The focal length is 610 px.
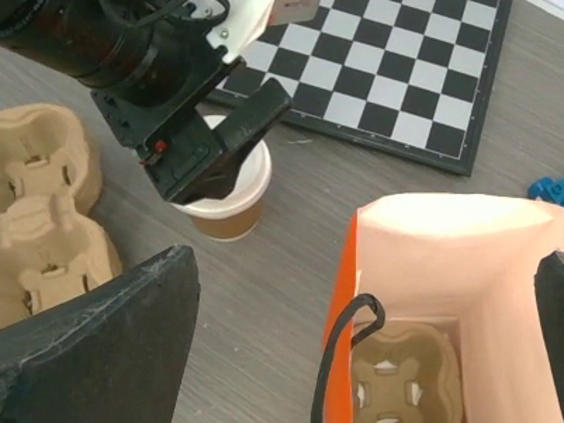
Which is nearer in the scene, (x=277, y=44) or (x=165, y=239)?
(x=165, y=239)

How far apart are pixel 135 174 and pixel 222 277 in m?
0.138

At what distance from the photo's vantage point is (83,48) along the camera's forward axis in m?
0.314

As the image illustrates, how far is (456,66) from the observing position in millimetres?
633

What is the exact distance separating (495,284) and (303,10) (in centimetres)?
21.6

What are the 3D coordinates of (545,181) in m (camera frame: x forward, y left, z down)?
(0.562, -0.257, -0.028)

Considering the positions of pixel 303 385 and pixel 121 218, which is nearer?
pixel 303 385

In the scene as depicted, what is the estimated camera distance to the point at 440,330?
0.497 metres

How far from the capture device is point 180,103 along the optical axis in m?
0.375

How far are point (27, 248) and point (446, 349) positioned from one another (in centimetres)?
34.6

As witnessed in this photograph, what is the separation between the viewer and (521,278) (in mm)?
343

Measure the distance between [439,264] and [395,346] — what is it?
0.167 meters

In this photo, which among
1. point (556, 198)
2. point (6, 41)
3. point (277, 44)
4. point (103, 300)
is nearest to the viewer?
point (103, 300)

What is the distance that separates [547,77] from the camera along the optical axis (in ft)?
2.124

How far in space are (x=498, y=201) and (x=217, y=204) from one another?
0.243 metres

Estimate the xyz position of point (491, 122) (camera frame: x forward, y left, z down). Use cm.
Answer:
(62.4, -22.5, -9.5)

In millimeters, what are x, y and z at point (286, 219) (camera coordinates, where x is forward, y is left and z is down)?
(588, -7, 8)

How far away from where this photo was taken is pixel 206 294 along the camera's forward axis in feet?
1.842

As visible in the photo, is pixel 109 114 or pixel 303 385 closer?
pixel 109 114

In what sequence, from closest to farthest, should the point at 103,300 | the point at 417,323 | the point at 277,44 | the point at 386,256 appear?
the point at 103,300, the point at 386,256, the point at 417,323, the point at 277,44

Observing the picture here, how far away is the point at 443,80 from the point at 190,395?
15.51 inches

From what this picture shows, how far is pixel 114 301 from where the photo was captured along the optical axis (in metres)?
0.113

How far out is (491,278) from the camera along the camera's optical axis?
1.278 feet
